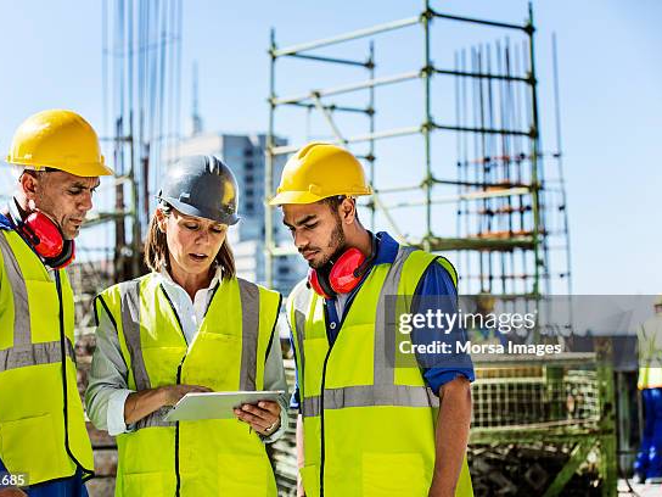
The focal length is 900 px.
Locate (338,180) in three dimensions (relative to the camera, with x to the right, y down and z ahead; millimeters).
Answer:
(30, -257, 3427)

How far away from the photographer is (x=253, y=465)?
11.3ft

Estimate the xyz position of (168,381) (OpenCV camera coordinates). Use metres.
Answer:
(-0.62, 0.51, 3.41)

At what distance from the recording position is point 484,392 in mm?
9439

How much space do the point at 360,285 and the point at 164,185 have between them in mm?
900

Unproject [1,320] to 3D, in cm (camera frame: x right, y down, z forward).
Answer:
(-113, 25, 308)

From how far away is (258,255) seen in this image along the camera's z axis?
78290mm

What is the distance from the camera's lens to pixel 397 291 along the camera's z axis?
3.24 m

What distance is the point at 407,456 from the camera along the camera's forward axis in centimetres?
315

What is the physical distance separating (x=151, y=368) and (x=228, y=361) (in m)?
0.29

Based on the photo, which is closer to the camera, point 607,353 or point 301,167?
point 301,167

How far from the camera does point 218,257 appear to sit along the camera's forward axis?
3.67m

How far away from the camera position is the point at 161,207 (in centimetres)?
358

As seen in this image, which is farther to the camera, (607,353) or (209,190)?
(607,353)

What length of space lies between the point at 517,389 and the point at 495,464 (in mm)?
856

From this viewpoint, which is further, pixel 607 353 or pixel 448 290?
pixel 607 353

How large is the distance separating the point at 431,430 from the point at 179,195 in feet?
4.29

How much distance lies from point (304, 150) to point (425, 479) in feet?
4.34

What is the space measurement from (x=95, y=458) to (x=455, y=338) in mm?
3373

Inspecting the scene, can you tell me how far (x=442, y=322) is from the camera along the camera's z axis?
3070mm

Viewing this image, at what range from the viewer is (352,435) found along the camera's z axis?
3.21 meters
